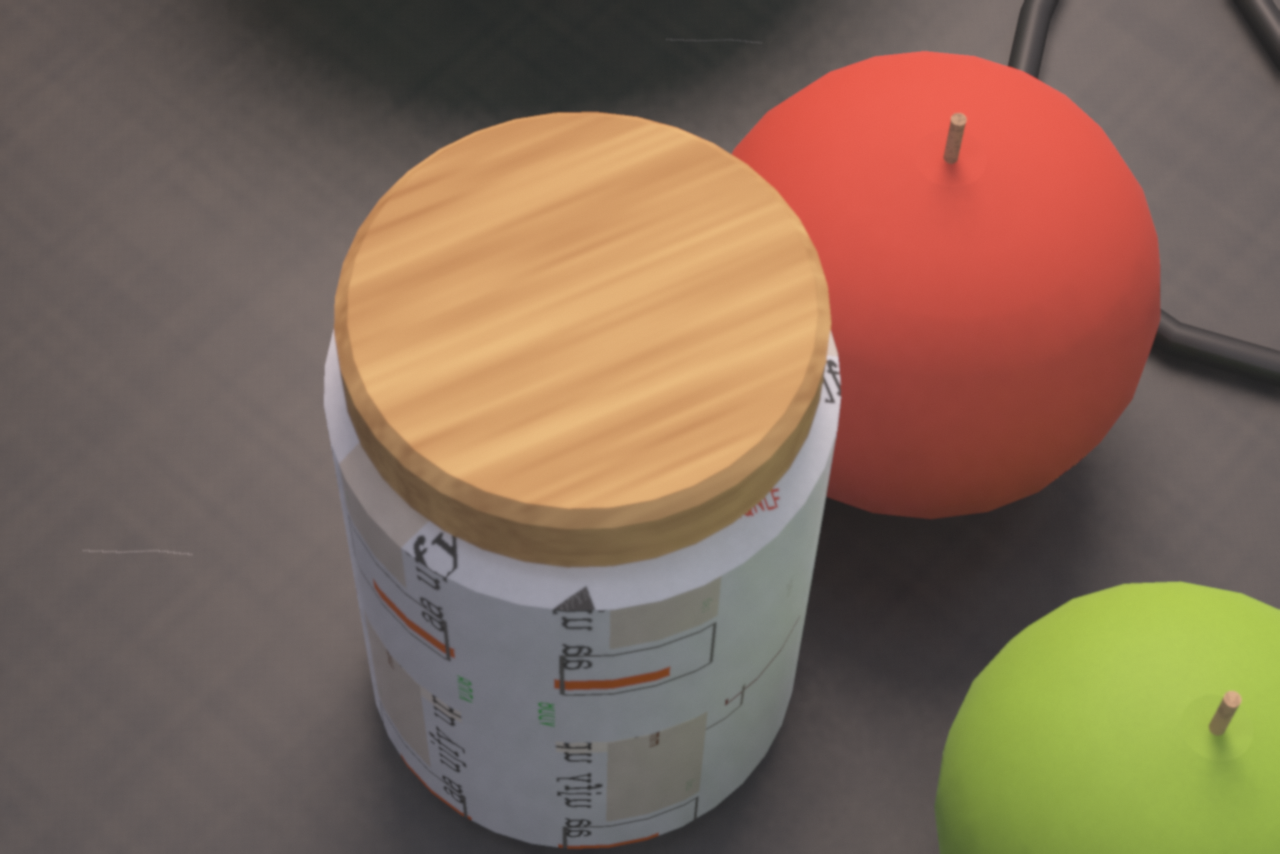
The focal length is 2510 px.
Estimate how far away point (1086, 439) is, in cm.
42.3
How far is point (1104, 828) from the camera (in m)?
0.36
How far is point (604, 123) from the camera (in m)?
0.36
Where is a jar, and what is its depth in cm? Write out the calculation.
Position in the image: (582, 470)
Opposite edges: (331, 443), (821, 514)
Apparent span = √((821 − 331)² + (514 − 443)²) = 495 px
Actual span ≈ 7.1 cm
Depth = focal length × actual span ÷ apparent span = 2510 × 7.1 ÷ 495 = 36.0 cm
